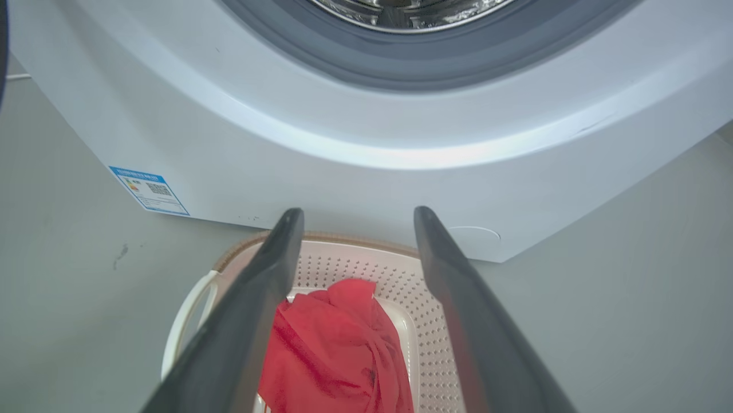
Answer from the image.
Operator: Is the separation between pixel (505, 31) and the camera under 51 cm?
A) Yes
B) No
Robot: A
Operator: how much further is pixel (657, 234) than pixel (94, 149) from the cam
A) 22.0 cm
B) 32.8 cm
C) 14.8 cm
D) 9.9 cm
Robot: B
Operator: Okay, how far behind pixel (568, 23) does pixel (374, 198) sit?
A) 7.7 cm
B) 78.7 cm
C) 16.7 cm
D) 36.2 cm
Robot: C
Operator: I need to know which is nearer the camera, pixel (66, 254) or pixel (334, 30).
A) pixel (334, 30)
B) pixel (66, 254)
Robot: A
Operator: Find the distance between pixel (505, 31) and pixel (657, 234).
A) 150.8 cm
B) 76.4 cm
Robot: B
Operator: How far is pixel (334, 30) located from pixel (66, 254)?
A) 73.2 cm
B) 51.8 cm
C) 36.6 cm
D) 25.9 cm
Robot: B
